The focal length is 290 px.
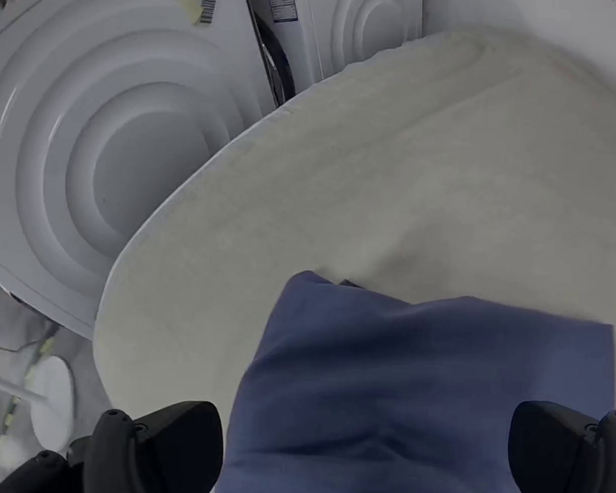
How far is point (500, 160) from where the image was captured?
0.24 meters

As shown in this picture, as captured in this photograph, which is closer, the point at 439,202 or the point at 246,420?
the point at 246,420

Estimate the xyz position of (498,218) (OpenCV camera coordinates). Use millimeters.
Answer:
(161, -27, 207)

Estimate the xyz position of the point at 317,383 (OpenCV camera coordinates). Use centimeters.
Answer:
(0.3, 8.6, 16.7)

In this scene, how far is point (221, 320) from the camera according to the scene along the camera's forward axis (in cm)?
21.5

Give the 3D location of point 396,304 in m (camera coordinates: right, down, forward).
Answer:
(0.060, 0.040, 0.184)

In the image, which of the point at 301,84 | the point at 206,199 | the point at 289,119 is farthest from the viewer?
the point at 301,84

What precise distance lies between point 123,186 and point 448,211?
1.434 ft

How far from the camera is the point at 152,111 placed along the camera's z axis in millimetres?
362

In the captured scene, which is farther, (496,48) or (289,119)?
(496,48)

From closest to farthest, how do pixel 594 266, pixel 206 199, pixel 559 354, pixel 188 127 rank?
pixel 559 354, pixel 594 266, pixel 206 199, pixel 188 127

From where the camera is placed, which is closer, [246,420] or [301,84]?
[246,420]

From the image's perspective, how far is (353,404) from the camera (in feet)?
0.51

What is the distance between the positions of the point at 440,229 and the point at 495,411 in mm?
145

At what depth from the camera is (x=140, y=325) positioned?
0.779ft

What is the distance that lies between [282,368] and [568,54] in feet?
3.29

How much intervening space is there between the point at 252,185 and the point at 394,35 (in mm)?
713

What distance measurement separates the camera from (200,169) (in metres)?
0.33

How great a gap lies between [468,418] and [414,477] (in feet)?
0.16

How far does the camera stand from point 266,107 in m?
0.51

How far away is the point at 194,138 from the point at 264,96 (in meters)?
0.16

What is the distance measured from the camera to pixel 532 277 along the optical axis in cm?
17.2

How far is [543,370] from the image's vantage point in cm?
13.1
